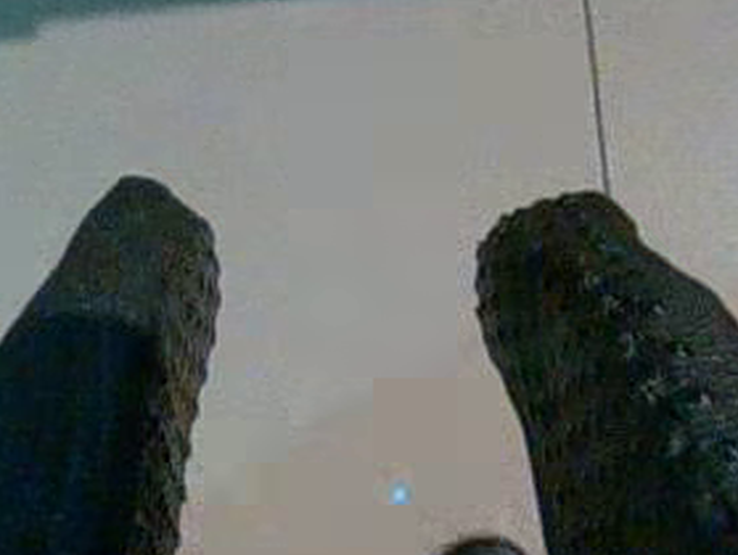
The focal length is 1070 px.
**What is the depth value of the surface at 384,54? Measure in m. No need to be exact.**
0.69 m

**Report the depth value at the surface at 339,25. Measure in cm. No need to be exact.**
69 cm

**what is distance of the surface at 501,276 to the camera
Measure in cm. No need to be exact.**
10 cm

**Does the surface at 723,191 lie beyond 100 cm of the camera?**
Nope

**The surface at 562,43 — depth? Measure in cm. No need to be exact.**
68 cm

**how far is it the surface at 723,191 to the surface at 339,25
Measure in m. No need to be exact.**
0.26 m

